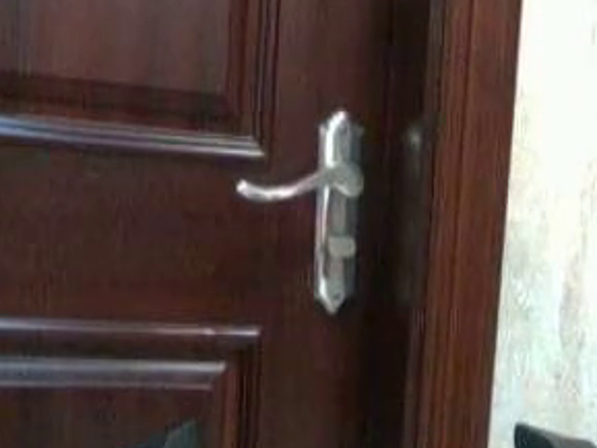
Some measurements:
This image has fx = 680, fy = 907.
Could you work out the distance between the spot at (195, 397) and the spot at (587, 238) in centimetres? Leave out the unit.
Answer:
38.6
Depth reading at the spot at (432, 267) in centimetres? Leave out the unit.
Answer:
57.9
Let me know the depth of the spot at (494, 79). Answer in centimetres. Leave out the unit.
Answer:
56.6
What's the camera depth reading for the spot at (65, 131) in centimetres? Leave out the unit.
Answer:
61.1
Checking: how far is the spot at (465, 333) from my camera right now in centimetres? Leave out the unit.
Answer:
57.5
